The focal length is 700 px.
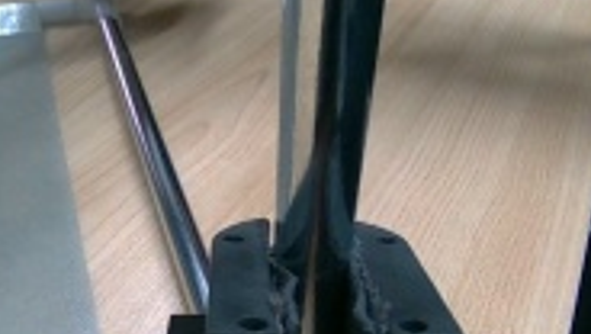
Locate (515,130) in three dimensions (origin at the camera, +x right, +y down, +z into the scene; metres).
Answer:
(0.083, -0.013, 0.277)

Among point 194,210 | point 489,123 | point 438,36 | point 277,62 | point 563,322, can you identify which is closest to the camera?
point 563,322

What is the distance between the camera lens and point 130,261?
0.644 ft

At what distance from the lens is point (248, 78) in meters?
0.293

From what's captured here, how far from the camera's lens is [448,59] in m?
0.325

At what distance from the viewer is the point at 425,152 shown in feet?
0.846

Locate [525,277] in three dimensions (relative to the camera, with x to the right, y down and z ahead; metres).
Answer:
(0.066, 0.033, 0.206)

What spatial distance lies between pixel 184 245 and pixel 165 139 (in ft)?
0.197

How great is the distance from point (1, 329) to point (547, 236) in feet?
0.538

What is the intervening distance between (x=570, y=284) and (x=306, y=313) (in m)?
0.140

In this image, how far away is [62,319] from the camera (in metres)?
0.175

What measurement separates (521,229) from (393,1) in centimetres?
18.4

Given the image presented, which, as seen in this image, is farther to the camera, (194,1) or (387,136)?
(194,1)

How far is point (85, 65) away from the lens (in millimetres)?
292

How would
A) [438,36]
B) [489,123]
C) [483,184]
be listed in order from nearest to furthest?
[483,184], [489,123], [438,36]

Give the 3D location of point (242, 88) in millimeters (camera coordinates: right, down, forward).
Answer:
(-22, -31, 286)

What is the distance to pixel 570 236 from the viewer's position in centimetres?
22.5

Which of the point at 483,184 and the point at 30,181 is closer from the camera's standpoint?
the point at 30,181

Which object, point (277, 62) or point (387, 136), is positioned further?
point (277, 62)

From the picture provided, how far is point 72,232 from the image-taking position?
0.203 meters

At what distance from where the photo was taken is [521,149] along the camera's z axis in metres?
0.266

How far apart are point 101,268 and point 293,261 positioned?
0.391 feet

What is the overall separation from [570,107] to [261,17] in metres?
0.146
